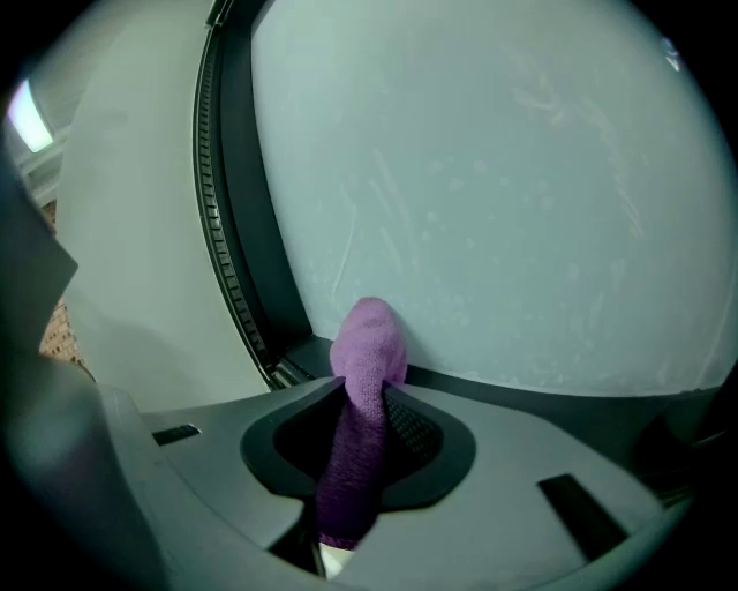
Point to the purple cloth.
(367, 380)
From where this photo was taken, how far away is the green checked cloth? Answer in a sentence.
I'd need a view that shows the green checked cloth, and this one doesn't.
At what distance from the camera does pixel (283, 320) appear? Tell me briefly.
Roughly 22.6 cm.
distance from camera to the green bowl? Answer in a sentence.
I can't see the green bowl here.
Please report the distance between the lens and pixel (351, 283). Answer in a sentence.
That's 15.7 cm.
